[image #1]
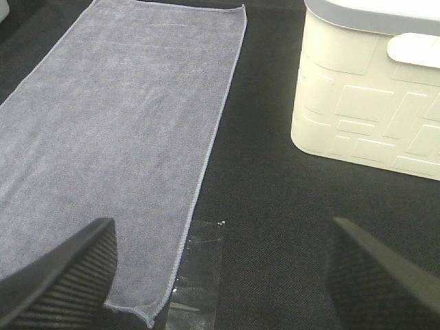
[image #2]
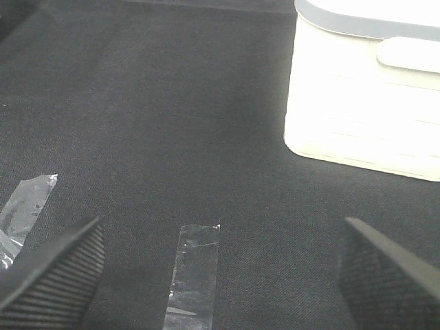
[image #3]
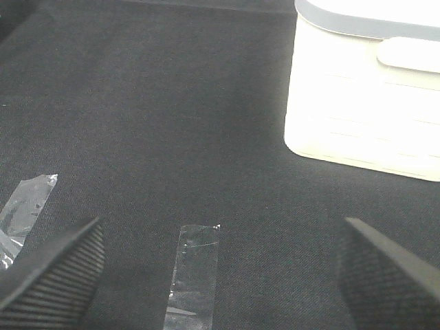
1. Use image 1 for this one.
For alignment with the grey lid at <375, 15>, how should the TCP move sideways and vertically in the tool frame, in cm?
Right 12.9 cm; up 7.6 cm
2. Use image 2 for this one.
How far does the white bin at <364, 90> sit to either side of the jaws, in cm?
Right 14.6 cm
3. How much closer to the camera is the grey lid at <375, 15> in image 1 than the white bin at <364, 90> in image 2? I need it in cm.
5.6 cm
